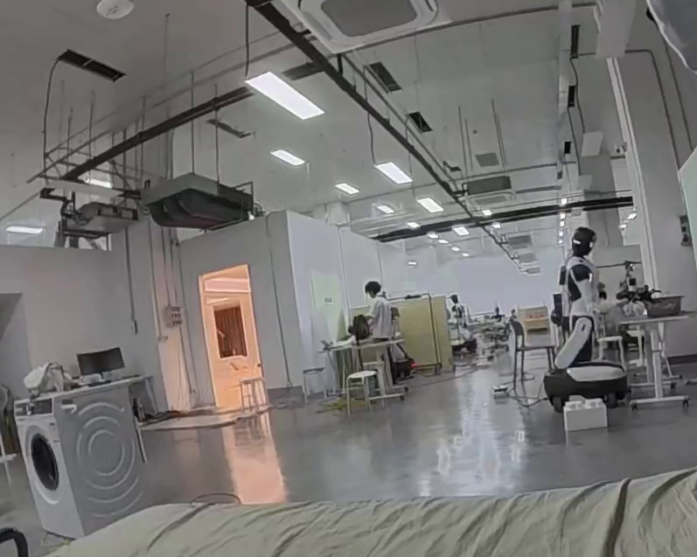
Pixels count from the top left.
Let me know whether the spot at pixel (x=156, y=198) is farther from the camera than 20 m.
no
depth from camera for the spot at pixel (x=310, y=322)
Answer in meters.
about 7.61 m
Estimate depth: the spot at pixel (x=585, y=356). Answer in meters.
about 3.86 m
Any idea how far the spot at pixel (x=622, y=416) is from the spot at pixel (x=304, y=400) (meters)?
about 4.76 m
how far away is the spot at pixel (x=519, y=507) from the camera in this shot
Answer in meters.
about 0.94 m
